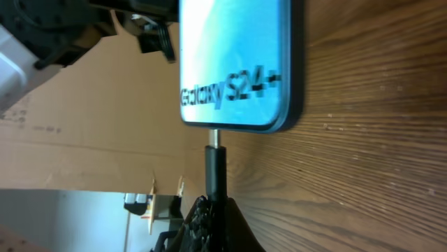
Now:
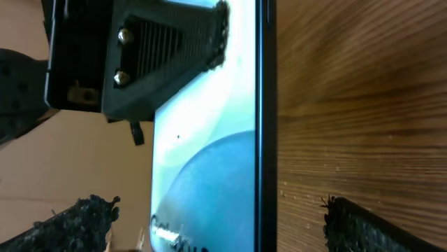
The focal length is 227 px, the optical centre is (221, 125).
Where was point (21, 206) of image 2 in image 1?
[78, 151]
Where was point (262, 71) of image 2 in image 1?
moved
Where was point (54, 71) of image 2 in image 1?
moved
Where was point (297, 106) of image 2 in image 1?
[350, 24]
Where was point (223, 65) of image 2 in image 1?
out of view
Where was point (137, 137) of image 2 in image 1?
[168, 56]
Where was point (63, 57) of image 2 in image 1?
moved
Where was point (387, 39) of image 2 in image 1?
out of view
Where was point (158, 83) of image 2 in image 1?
out of view
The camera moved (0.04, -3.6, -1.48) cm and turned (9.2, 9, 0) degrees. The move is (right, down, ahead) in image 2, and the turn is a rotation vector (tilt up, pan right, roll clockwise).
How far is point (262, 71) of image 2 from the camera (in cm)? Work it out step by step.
Same point in image 1: it moved, so can't triangulate
Depth: about 6.4 cm
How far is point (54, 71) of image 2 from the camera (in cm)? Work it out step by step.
Same point in image 1: it moved, so can't triangulate
Depth: about 11.1 cm
